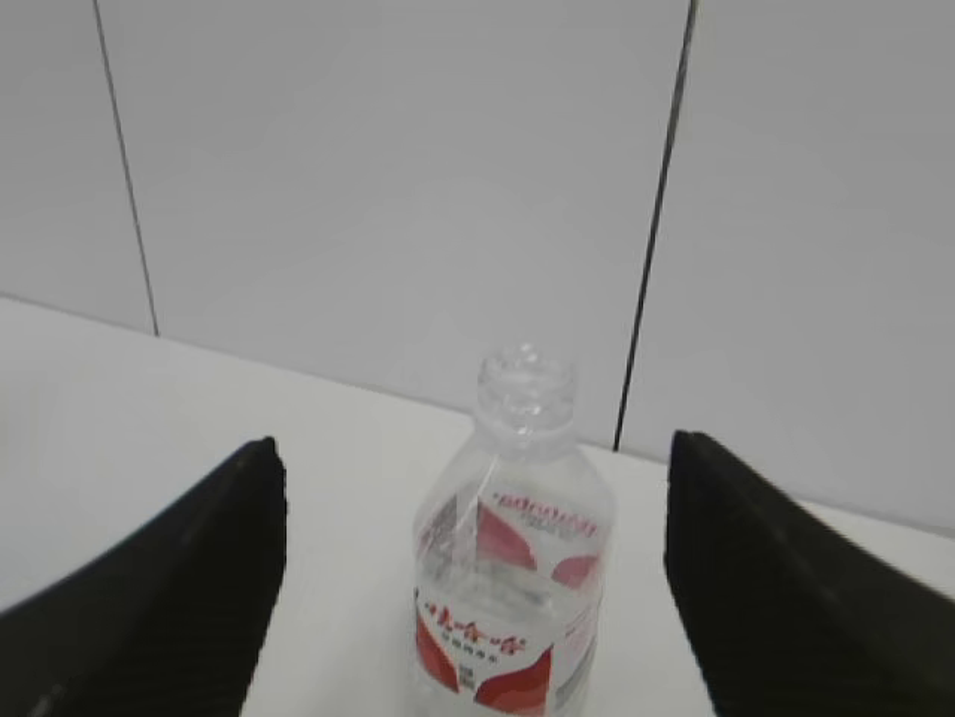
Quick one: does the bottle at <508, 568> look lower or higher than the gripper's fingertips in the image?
lower

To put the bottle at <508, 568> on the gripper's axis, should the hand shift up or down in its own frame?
down

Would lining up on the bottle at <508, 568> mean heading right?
yes

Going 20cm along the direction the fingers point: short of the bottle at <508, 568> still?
no

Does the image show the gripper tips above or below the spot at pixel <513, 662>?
above

